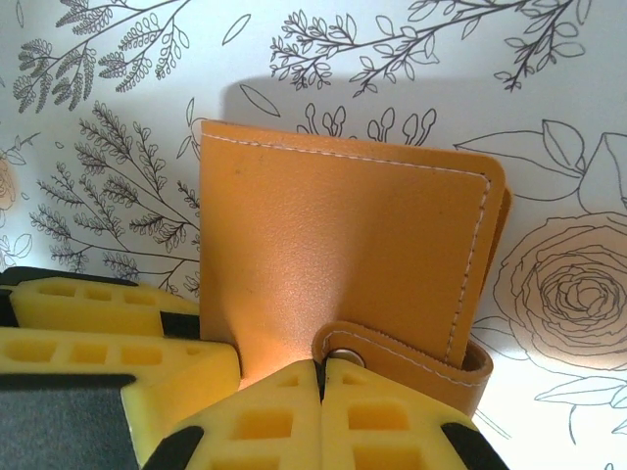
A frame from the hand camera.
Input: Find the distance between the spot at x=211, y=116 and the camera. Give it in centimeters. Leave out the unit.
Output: 11.0
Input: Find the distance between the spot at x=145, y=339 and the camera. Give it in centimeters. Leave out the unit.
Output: 10.1
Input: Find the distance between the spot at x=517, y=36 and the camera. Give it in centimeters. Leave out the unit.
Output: 7.5
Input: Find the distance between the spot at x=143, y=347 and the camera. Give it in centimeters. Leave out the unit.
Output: 9.8
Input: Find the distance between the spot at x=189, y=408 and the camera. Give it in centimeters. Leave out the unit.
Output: 9.4
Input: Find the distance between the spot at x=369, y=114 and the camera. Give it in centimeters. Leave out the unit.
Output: 9.2
